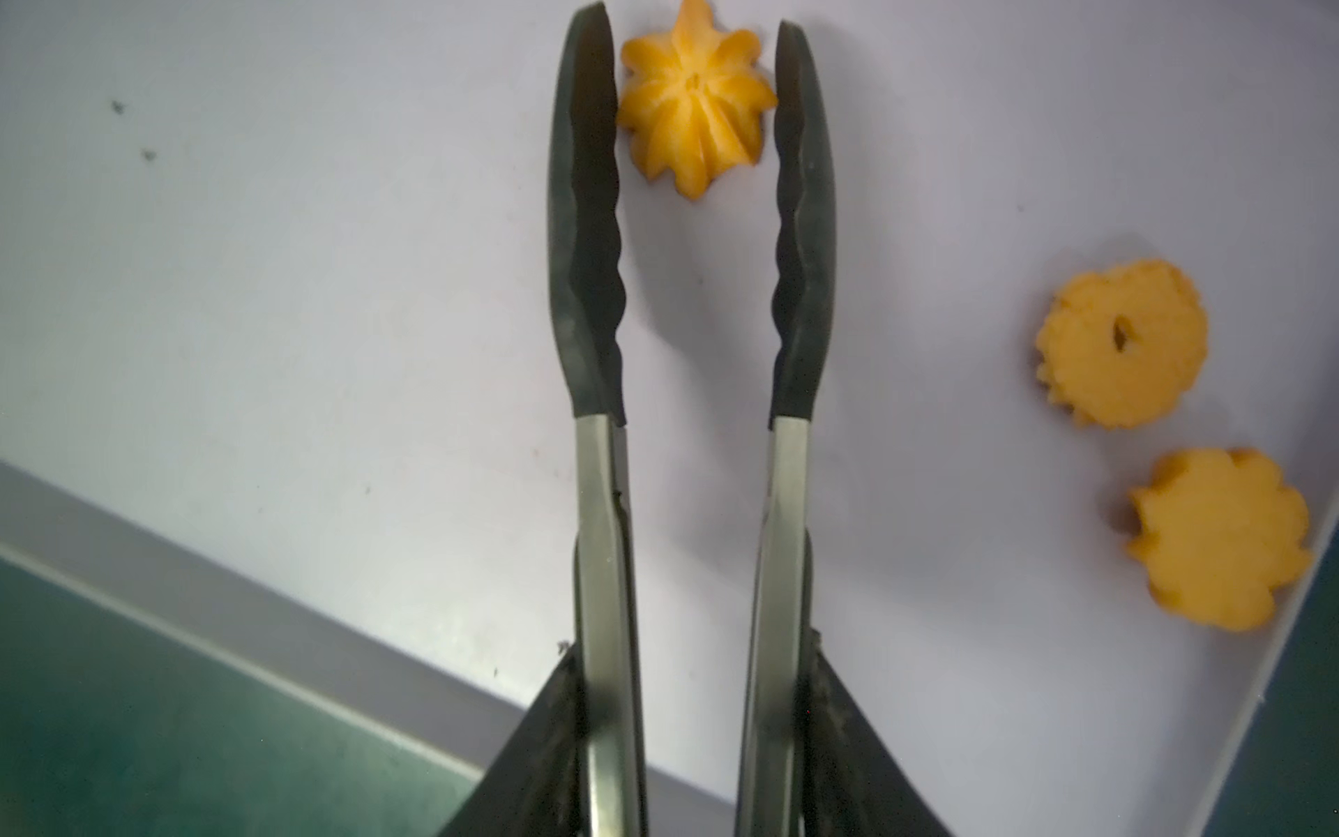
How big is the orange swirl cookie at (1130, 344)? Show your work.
Physical size ≈ 4.3 cm
Edge pixels: (1040, 365), (1207, 327)
Size in pixels = √((1207 - 1040)² + (365 - 327)²) = 171 px
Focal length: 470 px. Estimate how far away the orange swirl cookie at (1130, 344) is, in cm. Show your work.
Depth = focal length · physical size / size in pixels = 470 · 4.3 / 171 = 11.8 cm
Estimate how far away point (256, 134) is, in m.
0.130
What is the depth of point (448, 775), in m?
0.134
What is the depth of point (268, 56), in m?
0.130
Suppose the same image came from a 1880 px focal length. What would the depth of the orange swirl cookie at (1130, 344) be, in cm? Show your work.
Depth = focal length · physical size / size in pixels = 1880 · 4.3 / 171 = 47.3 cm
